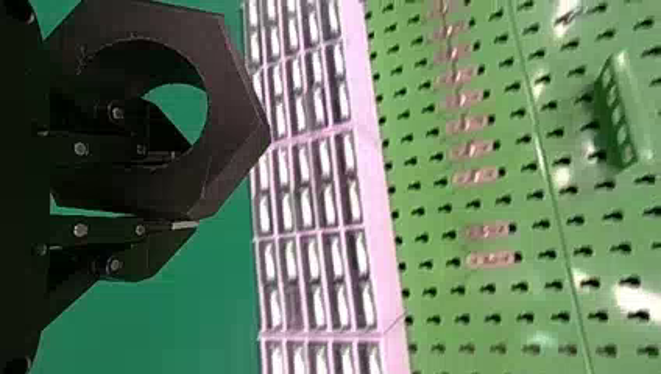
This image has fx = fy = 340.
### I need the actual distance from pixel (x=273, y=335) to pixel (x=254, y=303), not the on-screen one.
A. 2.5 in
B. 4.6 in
A. 2.5 in

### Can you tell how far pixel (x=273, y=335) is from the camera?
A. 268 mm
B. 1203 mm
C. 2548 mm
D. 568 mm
D. 568 mm

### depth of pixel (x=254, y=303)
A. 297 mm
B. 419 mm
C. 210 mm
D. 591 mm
D. 591 mm

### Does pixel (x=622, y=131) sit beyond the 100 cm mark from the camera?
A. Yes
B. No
B. No

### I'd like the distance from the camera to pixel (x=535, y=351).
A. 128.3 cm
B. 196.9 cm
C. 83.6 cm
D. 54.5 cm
D. 54.5 cm

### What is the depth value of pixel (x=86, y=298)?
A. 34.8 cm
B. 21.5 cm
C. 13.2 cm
A. 34.8 cm

